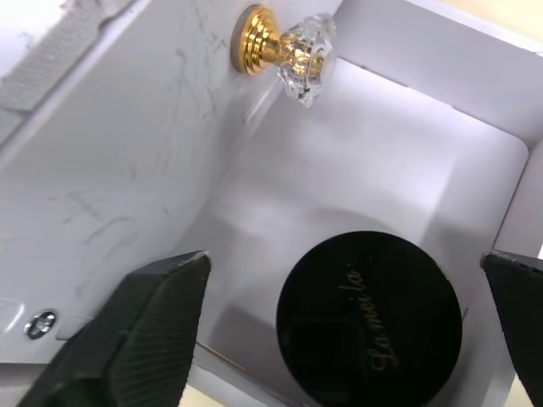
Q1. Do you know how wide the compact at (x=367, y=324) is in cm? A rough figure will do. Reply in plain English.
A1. Probably around 4 cm.

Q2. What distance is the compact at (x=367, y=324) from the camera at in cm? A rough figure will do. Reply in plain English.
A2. Around 9 cm.

